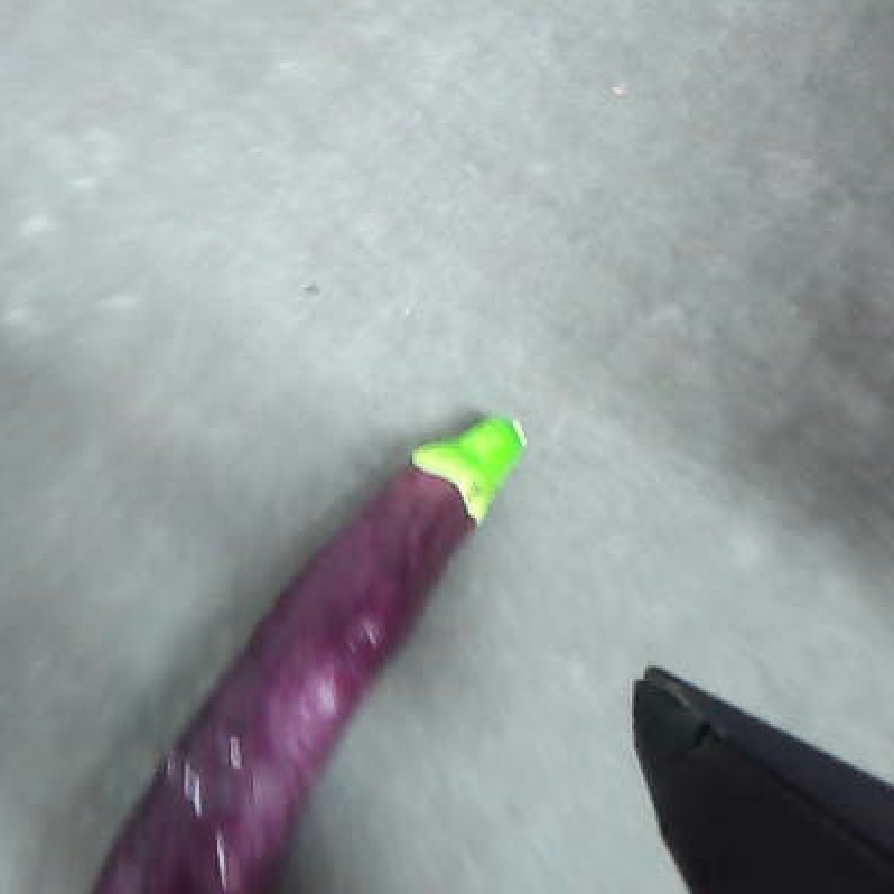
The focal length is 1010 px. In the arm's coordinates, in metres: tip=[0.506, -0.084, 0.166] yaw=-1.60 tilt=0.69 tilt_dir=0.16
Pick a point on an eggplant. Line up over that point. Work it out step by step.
Eggplant: pixel (281, 736)
Going straight down, the gripper lands at: (384, 772)
Gap right in the image ≈ -0.021 m
Gap up in the image ≈ 0.006 m
Image right, in the arm's axes = (cos(yaw), sin(yaw)) = (cos(-1.60), sin(-1.60)) = (-0.029, -1.000)
Image up, in the arm's axes = (-sin(yaw), cos(yaw)) = (1.000, -0.029)
Move = gap right × image right + gap up × image up = -0.021 × (-0.029, -1.000) + 0.006 × (1.000, -0.029) = (0.007, 0.021) m
Goal = tip + move = (0.506, -0.084) + (0.007, 0.021) = (0.513, -0.063) m
Distance to move = √(0.007² + 0.021²) = 0.022 m
Lined up before the move (within 0.02 m)? 0.022 ≥ 0.02, so no
